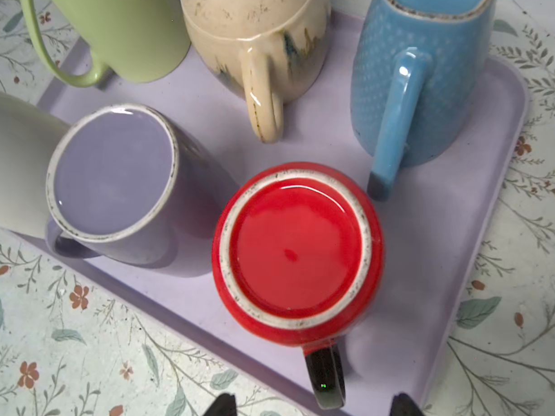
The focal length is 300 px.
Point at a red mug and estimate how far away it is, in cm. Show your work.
Location: (294, 249)
Edges: (212, 253), (370, 301)
Apparent size = sqrt((370 - 212)**2 + (301 - 253)**2) = 165 px
Physical size ~ 7.5 cm
Depth = focal length * physical size / apparent size = 300 * 7.5 / 165 = 13.6 cm
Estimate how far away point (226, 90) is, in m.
0.26
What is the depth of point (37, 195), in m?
0.19
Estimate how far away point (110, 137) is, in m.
0.17
